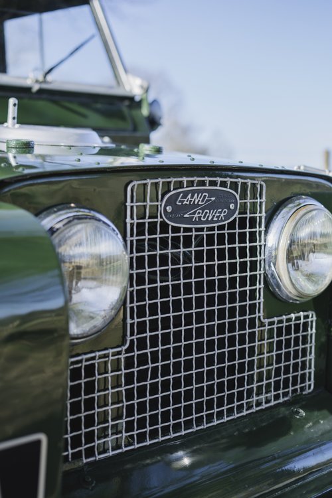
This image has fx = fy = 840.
| the chrome headlight ring seen at (89, 265) size along longest axis (metres) | 0.18 |
| line length the oval badge seen at (200, 206) to the chrome headlight ring seen at (89, 265) (metres) | 0.24 |
| distance from camera to the oval badge seen at (200, 206) (metres) | 1.32 |
| camera-to-vehicle front grille seen at (188, 331) distance (metres) | 1.42 |
